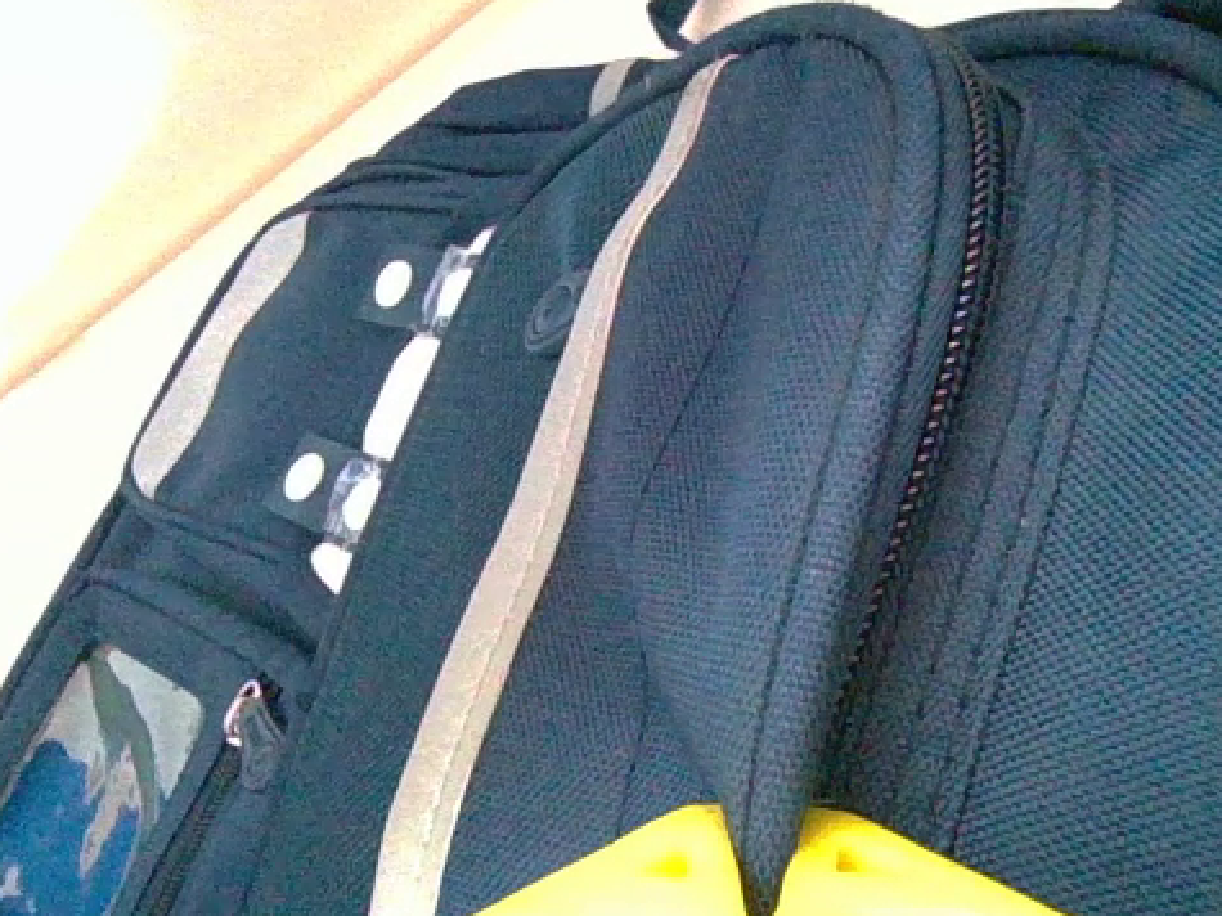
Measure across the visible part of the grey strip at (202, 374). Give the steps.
Actual size ≈ 10.3 cm
Endpoints: (138, 485), (296, 214)
Size in pixels = sqrt((296 - 138)^2 + (485 - 214)^2) = 314 px
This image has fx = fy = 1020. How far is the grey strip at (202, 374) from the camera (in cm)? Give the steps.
Depth = focal length * actual size / size in pixels = 1020 * 10.3 / 314 = 33.5 cm
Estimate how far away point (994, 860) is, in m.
0.090
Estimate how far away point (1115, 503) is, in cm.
9.8
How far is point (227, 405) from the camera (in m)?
0.315
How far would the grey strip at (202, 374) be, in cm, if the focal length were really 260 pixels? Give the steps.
Depth = focal length * actual size / size in pixels = 260 * 10.3 / 314 = 8.5 cm
